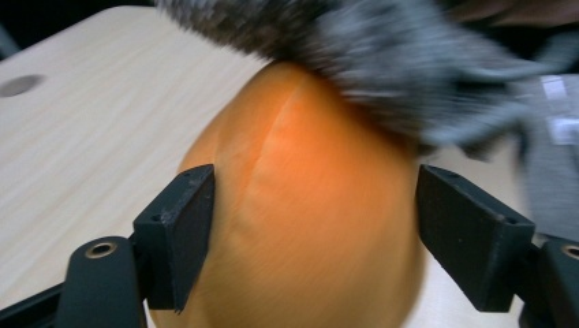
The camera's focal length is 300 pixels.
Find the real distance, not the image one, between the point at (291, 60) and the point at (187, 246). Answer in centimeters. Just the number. 7.3
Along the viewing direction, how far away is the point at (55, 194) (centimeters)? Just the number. 22.9
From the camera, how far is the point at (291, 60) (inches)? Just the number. 4.3
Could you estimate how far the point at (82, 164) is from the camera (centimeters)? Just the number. 25.0
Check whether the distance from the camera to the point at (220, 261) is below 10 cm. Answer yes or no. Yes
